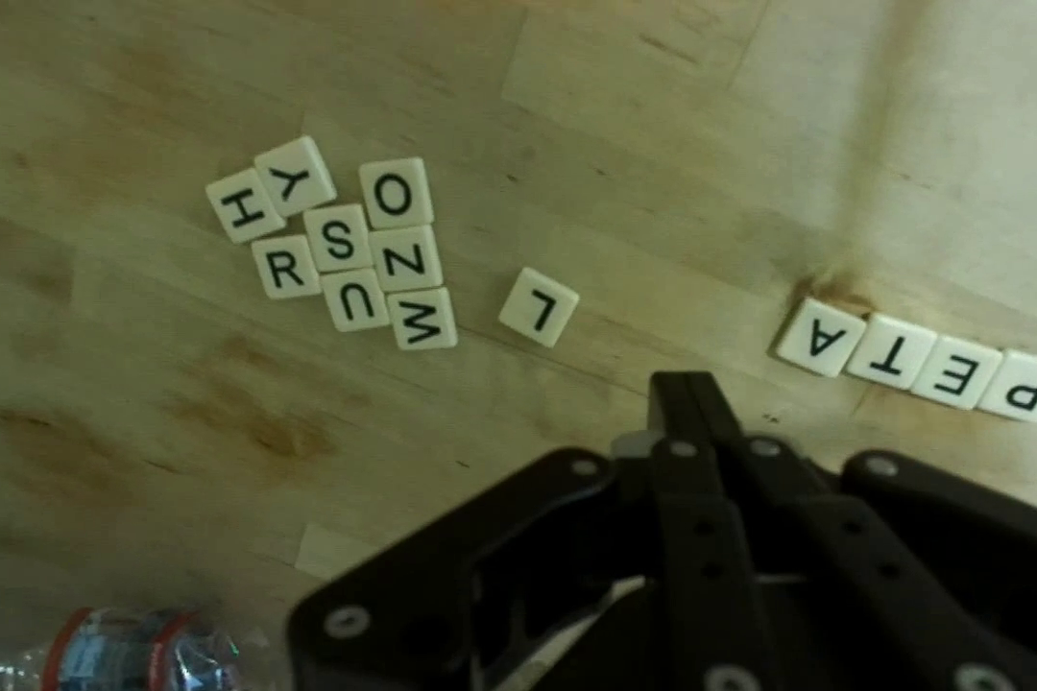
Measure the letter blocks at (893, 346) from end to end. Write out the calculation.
Real span: about 1.9 cm
Edge pixels: (875, 382), (907, 322)
Apparent span = sqrt((907 - 875)^2 + (382 - 322)^2) = 68 px
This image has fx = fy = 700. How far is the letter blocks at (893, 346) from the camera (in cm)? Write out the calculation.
Distance from the camera = focal length * real span / apparent span = 700 * 1.9 / 68 = 19.6 cm
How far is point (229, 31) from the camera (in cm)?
19.3
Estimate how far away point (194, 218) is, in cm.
21.5
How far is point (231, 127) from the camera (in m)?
0.20
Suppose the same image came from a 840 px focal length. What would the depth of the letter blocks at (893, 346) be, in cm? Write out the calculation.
Distance from the camera = focal length * real span / apparent span = 840 * 1.9 / 68 = 23.5 cm
